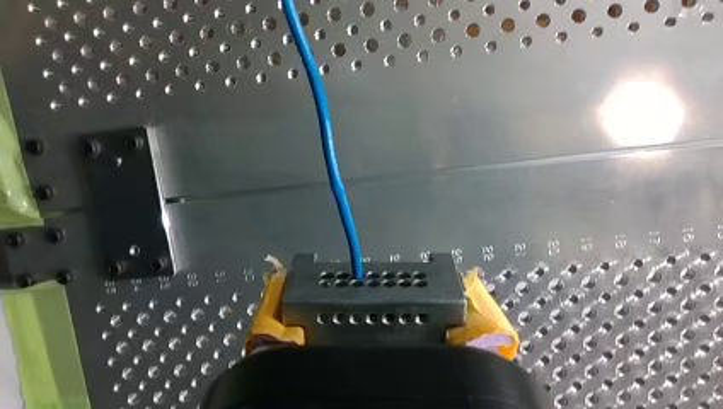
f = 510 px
Between the spot at pixel (208,246) and the black plate @ (128,205), the distance is 5.9cm.
Between the spot at pixel (587,80) and the spot at pixel (679,154), the distance is 7.0cm.
Between the spot at pixel (280,120) and the spot at pixel (251,45), the distance is 4.8cm.
Between the spot at pixel (242,84) and the spot at pixel (527,53), the distance is 17.4cm.
